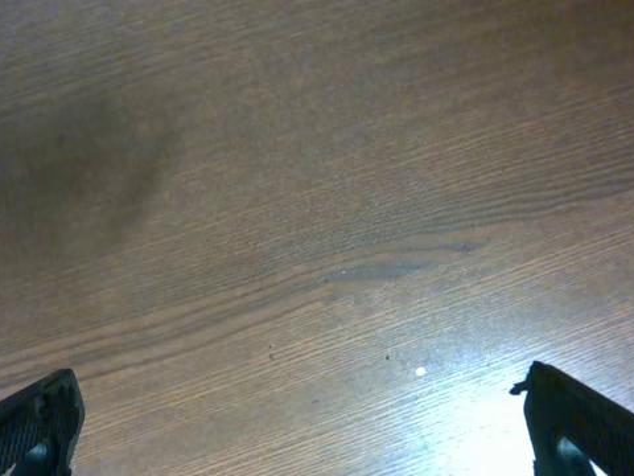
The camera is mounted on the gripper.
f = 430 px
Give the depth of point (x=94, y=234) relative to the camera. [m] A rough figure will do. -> about 0.25 meters
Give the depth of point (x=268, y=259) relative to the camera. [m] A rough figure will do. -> about 0.26 meters
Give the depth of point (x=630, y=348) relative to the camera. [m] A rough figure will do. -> about 0.29 meters
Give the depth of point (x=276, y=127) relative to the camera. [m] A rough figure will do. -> about 0.27 meters
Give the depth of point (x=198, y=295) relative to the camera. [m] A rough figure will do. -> about 0.25 meters
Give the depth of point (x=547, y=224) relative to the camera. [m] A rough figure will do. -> about 0.29 meters
